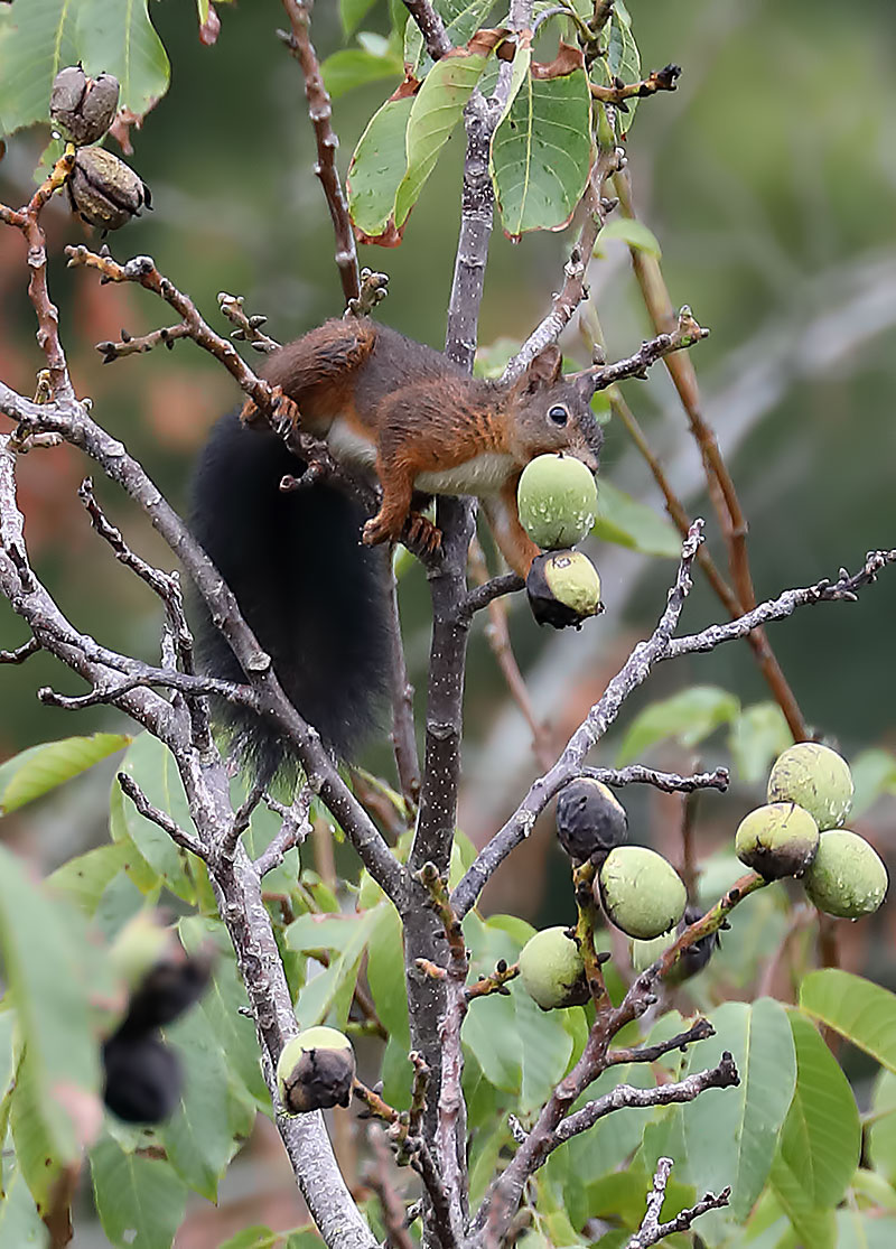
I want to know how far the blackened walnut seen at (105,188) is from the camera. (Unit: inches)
44
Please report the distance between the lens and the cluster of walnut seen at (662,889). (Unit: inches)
38
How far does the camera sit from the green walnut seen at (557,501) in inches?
42
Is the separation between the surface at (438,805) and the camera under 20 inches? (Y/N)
N
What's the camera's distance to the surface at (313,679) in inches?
58
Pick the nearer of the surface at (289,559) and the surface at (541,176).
surface at (541,176)
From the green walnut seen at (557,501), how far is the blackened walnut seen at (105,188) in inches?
10
